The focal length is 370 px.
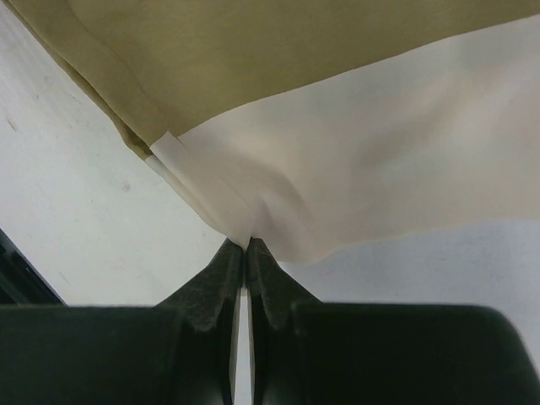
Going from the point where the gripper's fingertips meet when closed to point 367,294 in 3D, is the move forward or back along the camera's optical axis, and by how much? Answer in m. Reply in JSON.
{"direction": "forward", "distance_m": 0.032}

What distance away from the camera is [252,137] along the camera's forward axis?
0.141 m

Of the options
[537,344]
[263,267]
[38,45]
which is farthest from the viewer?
[537,344]

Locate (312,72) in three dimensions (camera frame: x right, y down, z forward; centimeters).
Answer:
(1.4, -4.4, 12.4)

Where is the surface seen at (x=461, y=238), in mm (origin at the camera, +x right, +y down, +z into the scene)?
(79, 15, 156)

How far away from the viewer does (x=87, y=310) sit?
3.3 cm

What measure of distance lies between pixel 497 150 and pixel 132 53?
13.4 centimetres

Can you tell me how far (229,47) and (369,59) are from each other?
0.151 ft

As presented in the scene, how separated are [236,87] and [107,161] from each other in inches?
2.85

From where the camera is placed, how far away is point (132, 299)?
212mm

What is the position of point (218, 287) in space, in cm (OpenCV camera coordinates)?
(-1.3, 2.1, 9.2)

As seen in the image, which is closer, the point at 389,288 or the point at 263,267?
the point at 263,267

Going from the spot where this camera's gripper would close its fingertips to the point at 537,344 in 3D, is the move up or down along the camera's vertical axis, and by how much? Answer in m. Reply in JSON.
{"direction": "down", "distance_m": 0.050}

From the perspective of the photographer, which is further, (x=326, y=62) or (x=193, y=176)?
(x=193, y=176)

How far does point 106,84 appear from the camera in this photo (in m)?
0.132

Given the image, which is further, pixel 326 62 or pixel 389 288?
pixel 389 288

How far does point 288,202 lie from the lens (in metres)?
0.153

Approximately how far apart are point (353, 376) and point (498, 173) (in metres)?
0.132

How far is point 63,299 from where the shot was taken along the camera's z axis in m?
0.223

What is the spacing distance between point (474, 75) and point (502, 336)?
0.359 ft

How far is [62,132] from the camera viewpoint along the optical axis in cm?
15.6

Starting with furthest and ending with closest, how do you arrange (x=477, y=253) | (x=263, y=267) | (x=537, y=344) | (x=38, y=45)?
(x=537, y=344), (x=477, y=253), (x=38, y=45), (x=263, y=267)

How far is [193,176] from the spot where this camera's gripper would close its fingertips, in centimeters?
3.5

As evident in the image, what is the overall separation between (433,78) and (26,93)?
15.8 cm

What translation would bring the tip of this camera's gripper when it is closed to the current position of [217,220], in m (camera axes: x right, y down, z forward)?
(-0.011, -0.010, 0.005)

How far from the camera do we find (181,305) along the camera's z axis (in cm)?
7.9

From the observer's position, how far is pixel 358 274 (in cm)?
17.5
